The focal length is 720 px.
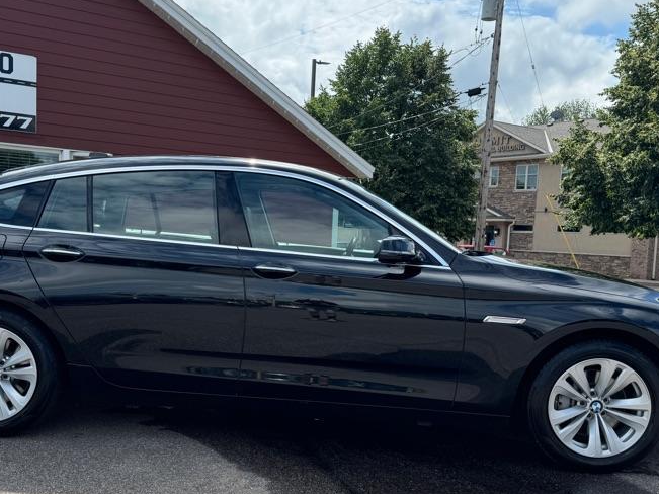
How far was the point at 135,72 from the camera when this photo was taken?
12359 mm

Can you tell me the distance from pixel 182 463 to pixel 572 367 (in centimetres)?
221

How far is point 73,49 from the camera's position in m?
11.8

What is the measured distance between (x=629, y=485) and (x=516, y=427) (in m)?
0.64

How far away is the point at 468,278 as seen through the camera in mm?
4077

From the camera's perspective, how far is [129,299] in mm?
4065

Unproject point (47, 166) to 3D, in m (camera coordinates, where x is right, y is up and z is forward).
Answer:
(-1.76, 0.50, 4.44)

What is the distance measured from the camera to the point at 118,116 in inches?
481

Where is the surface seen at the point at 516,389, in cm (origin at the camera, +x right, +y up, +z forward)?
(104, -79, 406)

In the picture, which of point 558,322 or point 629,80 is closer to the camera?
point 558,322

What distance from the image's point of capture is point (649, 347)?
413 cm

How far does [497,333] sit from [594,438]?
2.64 ft

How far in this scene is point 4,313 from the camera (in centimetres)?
408

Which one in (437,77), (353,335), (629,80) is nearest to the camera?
(353,335)

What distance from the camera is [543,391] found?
4023 millimetres

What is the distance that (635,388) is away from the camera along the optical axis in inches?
161

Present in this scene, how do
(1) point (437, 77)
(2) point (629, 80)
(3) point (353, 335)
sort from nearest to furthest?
1. (3) point (353, 335)
2. (2) point (629, 80)
3. (1) point (437, 77)

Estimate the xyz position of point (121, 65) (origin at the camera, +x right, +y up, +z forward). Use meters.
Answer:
(-3.52, 3.07, 12.24)

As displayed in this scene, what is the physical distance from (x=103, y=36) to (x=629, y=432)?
10727 millimetres

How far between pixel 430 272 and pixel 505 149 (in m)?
41.1

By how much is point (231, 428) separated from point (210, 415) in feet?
1.09

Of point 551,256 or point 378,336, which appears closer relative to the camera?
point 378,336
